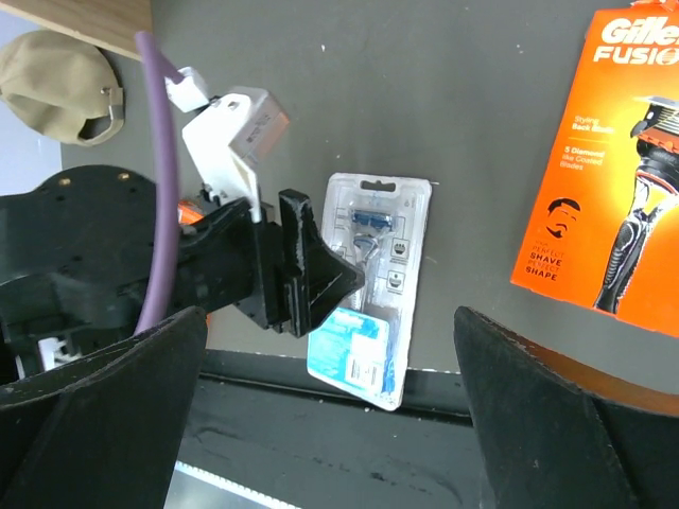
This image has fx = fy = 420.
<question>If the image were rotated 180 degrees, which side of the orange pack at <599, 248> would the blister pack at <373, 214> be on, right or left?</question>
<answer>Right</answer>
<question>Which side border of the image, left or right, has more space between it and the orange pack at <599, 248>?</question>
<answer>Left</answer>
